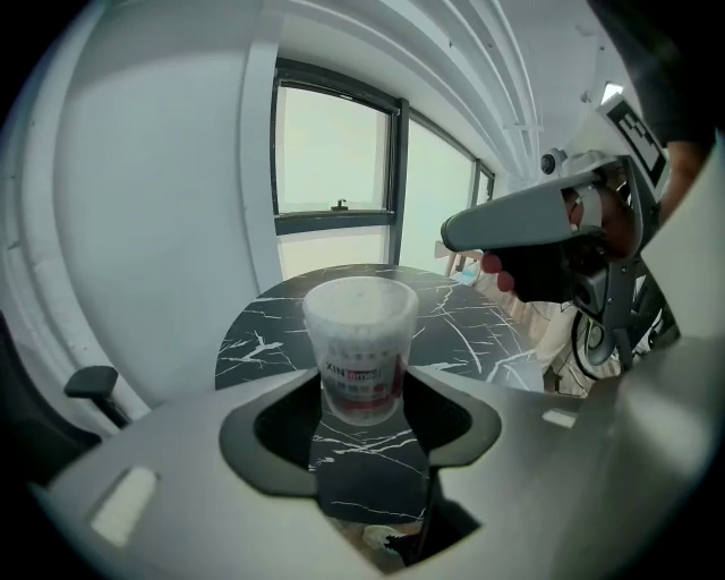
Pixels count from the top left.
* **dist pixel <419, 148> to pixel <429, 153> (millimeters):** 168
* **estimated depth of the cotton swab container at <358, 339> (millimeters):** 77
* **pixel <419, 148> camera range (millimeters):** 1193
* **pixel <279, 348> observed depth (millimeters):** 327
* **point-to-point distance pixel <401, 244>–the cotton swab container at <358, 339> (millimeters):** 1480
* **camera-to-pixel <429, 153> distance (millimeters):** 1285
